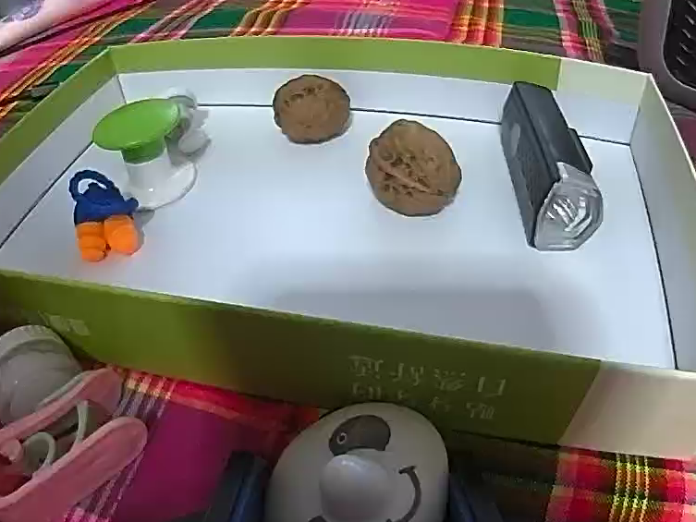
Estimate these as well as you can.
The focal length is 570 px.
If y increases upward from the bottom of the image, is the y of the grey panda-face ball minus the y of the walnut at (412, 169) positive or negative? Answer: negative
With depth measured from the camera, does `depth(the grey panda-face ball) > depth(the walnut)` hold? Answer: no
